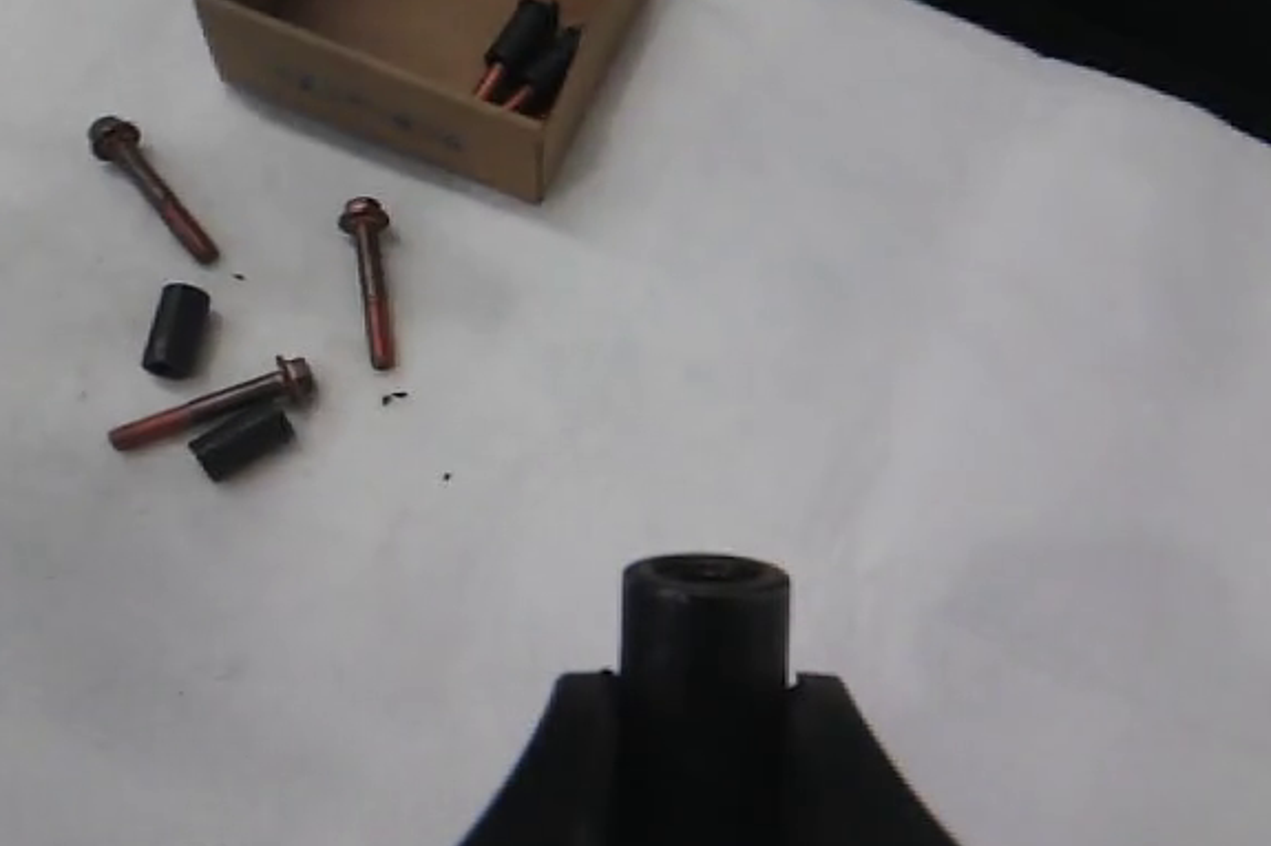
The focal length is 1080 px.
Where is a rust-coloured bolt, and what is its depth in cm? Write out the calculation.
Location: (116, 138)
Endpoints: (97, 122), (218, 248)
Span in pixels = √((218 − 97)² + (248 − 122)²) = 175 px
Real span ≈ 7.0 cm
Depth = focal length × real span / span in pixels = 1080 × 7.0 / 175 = 43.2 cm
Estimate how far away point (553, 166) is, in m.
0.475
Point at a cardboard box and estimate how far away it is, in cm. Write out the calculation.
Location: (332, 16)
Endpoints: (219, 70), (606, 70)
Span in pixels = 606 − 219 = 387 px
Real span ≈ 16.5 cm
Depth = focal length × real span / span in pixels = 1080 × 16.5 / 387 = 46.0 cm
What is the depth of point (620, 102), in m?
0.509
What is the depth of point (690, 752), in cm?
10.4
